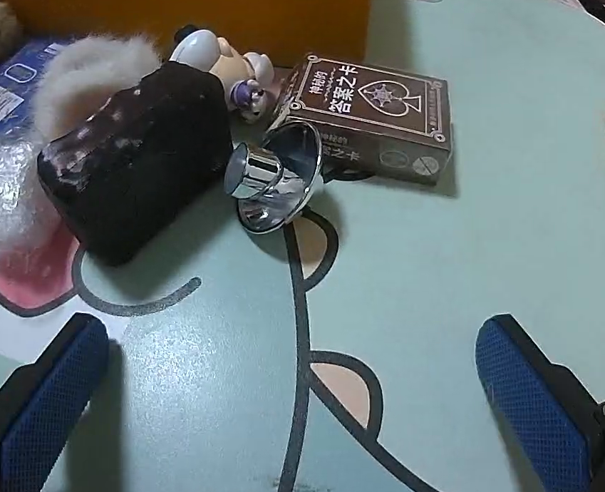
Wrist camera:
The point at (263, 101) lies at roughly 147mm from the camera.
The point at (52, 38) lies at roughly 162mm from the camera.
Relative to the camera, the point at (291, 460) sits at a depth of 97mm.
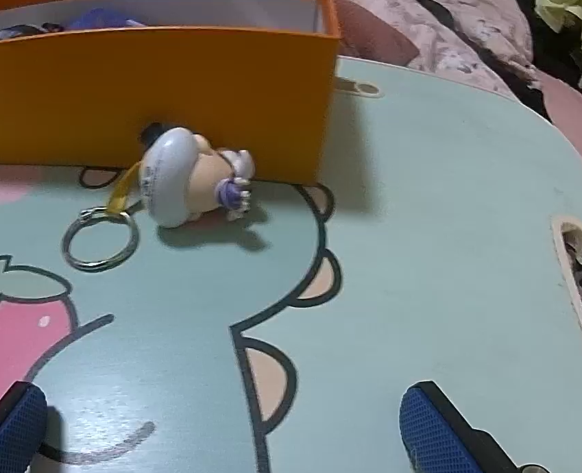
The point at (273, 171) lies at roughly 169mm from the camera.
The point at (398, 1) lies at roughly 526mm from the camera.
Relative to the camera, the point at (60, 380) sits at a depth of 104mm.
